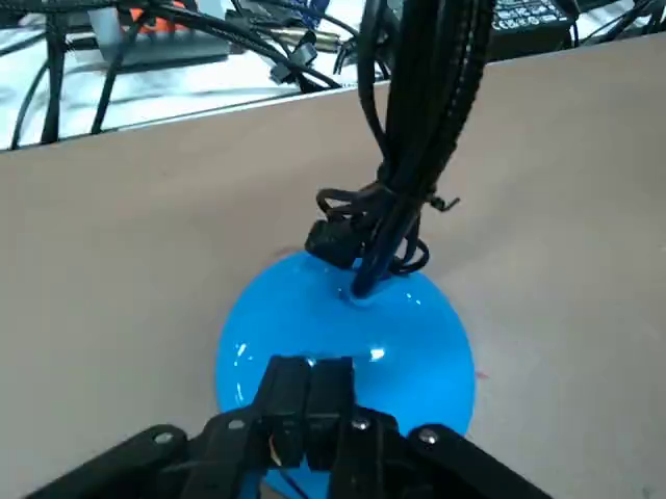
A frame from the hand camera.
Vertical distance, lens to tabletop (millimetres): 223
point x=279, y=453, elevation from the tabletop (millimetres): 94
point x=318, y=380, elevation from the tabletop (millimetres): 92
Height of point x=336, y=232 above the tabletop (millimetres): 63
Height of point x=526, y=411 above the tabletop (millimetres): 0
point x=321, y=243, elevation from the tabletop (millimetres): 54
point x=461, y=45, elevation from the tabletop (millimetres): 160
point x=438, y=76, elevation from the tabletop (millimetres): 153
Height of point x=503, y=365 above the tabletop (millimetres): 0
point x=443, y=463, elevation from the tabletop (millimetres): 127
